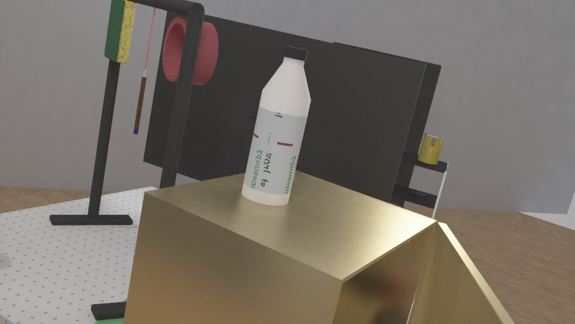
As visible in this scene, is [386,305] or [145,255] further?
[386,305]

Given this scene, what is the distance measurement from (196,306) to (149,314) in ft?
0.24

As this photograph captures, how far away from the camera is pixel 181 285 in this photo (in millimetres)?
646

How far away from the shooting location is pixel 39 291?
87.3 cm

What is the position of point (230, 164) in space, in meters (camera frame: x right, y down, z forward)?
(-0.119, 0.005, 1.189)

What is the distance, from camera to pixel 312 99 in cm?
110.0

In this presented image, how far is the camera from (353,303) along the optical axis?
2.906 ft

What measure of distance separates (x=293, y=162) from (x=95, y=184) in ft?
1.89

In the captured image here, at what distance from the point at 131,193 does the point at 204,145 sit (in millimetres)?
293

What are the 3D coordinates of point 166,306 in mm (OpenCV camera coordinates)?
(-140, 168, 661)

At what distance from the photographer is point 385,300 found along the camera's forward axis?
0.86 m

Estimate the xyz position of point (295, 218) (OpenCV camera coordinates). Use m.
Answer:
(0.010, 0.068, 0.690)

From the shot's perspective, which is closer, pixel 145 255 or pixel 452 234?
pixel 145 255

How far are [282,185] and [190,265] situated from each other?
0.509 ft

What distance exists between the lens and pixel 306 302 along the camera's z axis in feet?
1.85

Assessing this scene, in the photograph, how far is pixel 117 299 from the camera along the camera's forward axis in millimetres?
900

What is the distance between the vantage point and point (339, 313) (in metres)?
0.90

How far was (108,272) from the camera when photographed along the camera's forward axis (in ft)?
3.20

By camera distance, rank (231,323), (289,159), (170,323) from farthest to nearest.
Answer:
(289,159) → (170,323) → (231,323)

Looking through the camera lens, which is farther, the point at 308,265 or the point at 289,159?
the point at 289,159

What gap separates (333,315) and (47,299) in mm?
510

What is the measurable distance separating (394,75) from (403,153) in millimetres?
1244

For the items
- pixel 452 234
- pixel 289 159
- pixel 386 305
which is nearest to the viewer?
pixel 289 159
